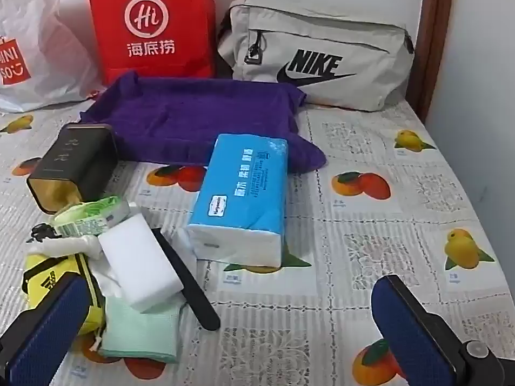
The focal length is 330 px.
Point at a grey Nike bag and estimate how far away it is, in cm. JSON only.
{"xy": [348, 60], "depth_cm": 54.1}
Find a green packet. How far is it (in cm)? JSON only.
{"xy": [96, 216], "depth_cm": 31.0}
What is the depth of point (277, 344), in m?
0.267
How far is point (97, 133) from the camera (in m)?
0.418
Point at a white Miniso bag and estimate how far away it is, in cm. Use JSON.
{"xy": [36, 62], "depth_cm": 52.2}
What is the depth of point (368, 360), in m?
0.246
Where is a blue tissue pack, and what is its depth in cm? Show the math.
Pixel: (238, 216)
Endpoints: (197, 197), (284, 202)
Apparent span = sqrt((284 - 197)^2 + (202 - 197)^2) = 87 px
Actual span ≈ 8.7 cm
Depth = focal length * actual span / apparent span = 330 * 8.7 / 87 = 33.0 cm
